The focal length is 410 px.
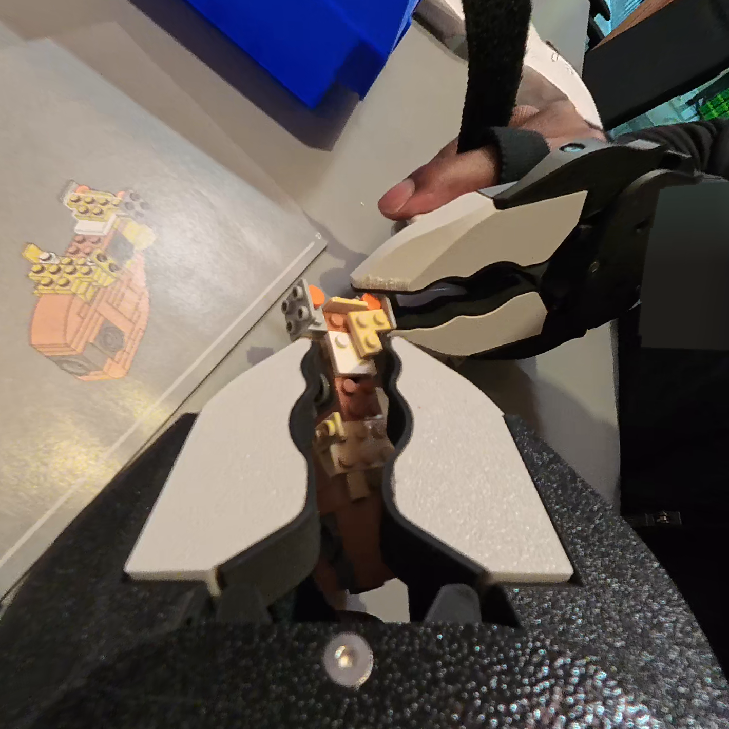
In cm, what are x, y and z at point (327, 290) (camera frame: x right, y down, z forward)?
(-1.8, -3.5, 20.0)

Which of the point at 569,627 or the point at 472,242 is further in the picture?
the point at 472,242

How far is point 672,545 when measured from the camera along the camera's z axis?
0.25 m

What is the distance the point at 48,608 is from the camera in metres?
0.06

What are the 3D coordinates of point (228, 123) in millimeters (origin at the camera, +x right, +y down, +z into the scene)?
(-66, -115, 201)

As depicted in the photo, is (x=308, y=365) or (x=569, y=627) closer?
(x=569, y=627)

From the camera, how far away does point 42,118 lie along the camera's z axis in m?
0.15

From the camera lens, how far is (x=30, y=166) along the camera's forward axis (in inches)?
5.45

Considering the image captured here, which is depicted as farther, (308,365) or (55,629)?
(308,365)

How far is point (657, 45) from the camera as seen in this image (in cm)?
83.5

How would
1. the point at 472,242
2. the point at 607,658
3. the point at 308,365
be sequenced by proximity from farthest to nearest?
the point at 472,242, the point at 308,365, the point at 607,658

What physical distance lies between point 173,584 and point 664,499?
308 millimetres

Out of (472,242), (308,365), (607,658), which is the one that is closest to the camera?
(607,658)

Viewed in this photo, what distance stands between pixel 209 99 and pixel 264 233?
0.07m

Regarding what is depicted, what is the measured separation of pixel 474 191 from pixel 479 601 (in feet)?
0.48

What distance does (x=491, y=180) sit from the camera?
164 mm

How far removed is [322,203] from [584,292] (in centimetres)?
13.5

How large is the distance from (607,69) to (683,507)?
1.02m

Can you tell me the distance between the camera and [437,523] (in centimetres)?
6.9

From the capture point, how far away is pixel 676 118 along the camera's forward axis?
3793 millimetres

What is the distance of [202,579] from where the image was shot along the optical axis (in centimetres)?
6.0

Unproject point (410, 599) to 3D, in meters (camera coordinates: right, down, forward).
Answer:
(0.018, 0.095, 0.164)
